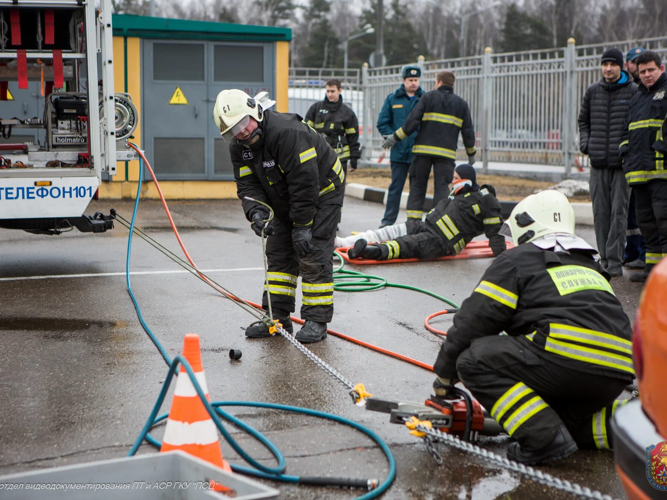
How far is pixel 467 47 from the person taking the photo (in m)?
59.4

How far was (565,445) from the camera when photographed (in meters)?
3.22

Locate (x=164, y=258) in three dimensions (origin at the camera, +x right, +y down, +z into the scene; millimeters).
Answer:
(-1780, 91, 8165)

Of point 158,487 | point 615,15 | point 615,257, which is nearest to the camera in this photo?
point 158,487

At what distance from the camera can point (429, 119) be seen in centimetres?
908

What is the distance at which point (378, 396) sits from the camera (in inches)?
163

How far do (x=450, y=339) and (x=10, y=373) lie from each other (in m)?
2.59

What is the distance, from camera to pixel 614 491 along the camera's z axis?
307 centimetres

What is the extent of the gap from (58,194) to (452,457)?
4.73 meters

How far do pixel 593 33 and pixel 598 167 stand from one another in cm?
5014

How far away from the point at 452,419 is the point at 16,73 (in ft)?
20.9

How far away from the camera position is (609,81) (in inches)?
288

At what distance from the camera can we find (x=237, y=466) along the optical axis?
3.10 metres

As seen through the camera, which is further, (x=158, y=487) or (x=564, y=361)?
(x=564, y=361)

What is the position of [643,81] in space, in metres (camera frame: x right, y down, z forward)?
(2.75, -1.49, 6.84)

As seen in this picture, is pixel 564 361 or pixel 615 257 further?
pixel 615 257

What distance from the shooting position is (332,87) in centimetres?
1047

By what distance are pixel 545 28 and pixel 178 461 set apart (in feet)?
160

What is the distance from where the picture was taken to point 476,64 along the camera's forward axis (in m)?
16.7

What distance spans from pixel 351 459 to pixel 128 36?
37.1 ft

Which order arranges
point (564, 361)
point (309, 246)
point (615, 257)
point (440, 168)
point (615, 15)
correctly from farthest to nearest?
1. point (615, 15)
2. point (440, 168)
3. point (615, 257)
4. point (309, 246)
5. point (564, 361)

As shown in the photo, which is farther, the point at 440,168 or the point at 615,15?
the point at 615,15

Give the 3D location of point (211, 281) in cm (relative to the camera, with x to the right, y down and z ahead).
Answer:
(-109, 29, 696)
